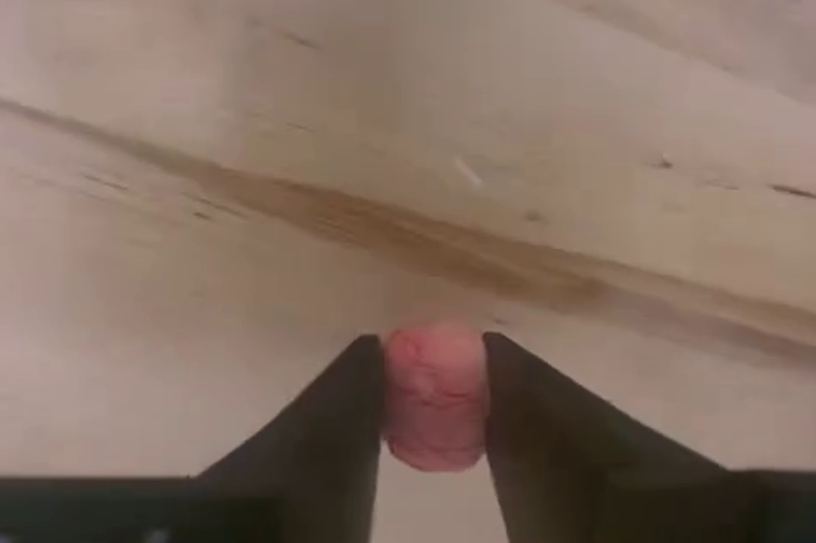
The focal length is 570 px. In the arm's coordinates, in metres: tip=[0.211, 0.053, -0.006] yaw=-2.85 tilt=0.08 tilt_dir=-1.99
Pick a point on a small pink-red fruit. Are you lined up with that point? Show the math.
Small pink-red fruit: at (432, 408)
Where the gripper would land: (435, 352)
Gap right in the image: about -0.003 m
Gap up in the image: about -0.002 m
Image right, in the arm's axes = (cos(yaw), sin(yaw)) = (cos(-2.85), sin(-2.85)) = (-0.958, -0.287)
Image up, in the arm's axes = (-sin(yaw), cos(yaw)) = (0.287, -0.958)
Move = gap right * image right + gap up * image up = -0.003 * (-0.958, -0.287) + (-0.002) * (0.287, -0.958) = (0.002, 0.003) m
New position = tip + move = (0.211, 0.053) + (0.002, 0.003) = (0.213, 0.056) m
Length of the move = sqrt(0.002^2 + 0.003^2) = 0.004 m
Lined up (within 0.02 m)? 0.004 < 0.02, so yes
